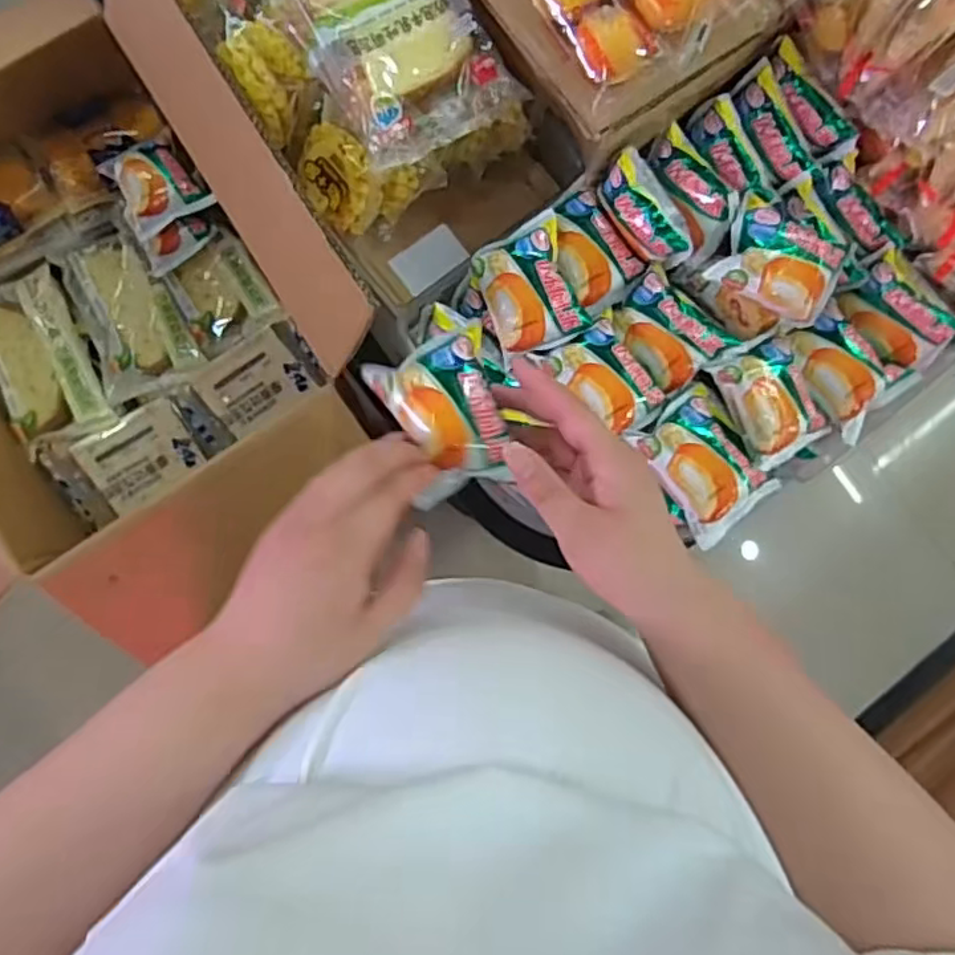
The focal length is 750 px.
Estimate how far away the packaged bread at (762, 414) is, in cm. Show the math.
Opposite edges: (738, 353), (792, 458)
Actual size ≈ 9.3 cm
Size in pixels = √((792 − 738)² + (458 − 353)²) = 118 px
Distance from the camera = focal length × actual size ÷ size in pixels = 750 × 9.3 ÷ 118 = 59.1 cm
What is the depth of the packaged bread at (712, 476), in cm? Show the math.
Opposite edges: (664, 409), (743, 518)
Actual size ≈ 10.2 cm
Size in pixels = √((743 − 664)² + (518 − 409)²) = 135 px
Distance from the camera = focal length × actual size ÷ size in pixels = 750 × 10.2 ÷ 135 = 56.7 cm
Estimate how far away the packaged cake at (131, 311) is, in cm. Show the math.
Opposite edges: (88, 244), (155, 387)
Actual size ≈ 16.4 cm
Size in pixels = √((155 − 88)² + (387 − 244)²) = 158 px
Distance from the camera = focal length × actual size ÷ size in pixels = 750 × 16.4 ÷ 158 = 77.8 cm
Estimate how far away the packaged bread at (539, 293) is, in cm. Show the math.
Opposite edges: (509, 237), (549, 347)
Actual size ≈ 9.0 cm
Size in pixels = √((549 − 509)² + (347 − 237)²) = 117 px
Distance from the camera = focal length × actual size ÷ size in pixels = 750 × 9.0 ÷ 117 = 57.7 cm
